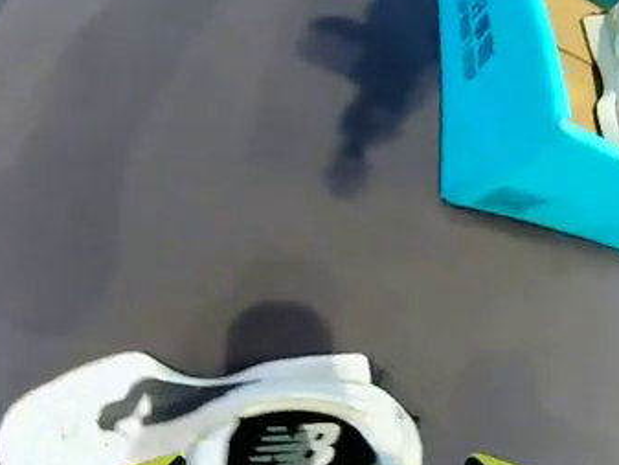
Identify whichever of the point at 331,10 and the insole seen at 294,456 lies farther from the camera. I think the point at 331,10.
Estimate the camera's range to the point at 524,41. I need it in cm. 17.2 cm.
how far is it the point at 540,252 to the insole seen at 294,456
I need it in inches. About 9.7 in apart.
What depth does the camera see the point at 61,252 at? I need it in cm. Roughly 25.6 cm from the viewpoint.
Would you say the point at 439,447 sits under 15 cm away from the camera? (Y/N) N
